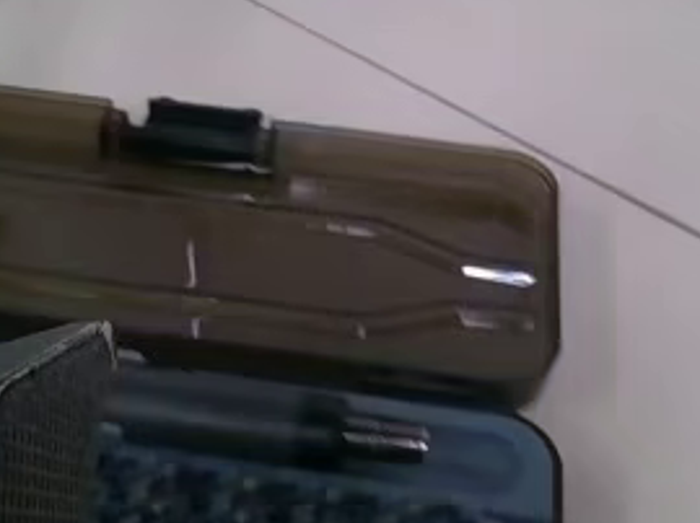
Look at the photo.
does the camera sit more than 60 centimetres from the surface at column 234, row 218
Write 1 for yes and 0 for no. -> 0
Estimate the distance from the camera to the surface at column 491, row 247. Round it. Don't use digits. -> Twenty-seven centimetres
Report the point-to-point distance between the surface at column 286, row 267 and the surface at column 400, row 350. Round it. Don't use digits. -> Four centimetres
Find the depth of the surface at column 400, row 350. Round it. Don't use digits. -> Twenty-four centimetres
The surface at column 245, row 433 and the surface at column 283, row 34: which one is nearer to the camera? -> The surface at column 245, row 433
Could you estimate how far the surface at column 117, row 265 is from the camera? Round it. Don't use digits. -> Twenty-six centimetres
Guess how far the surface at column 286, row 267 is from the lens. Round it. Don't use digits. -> Twenty-six centimetres
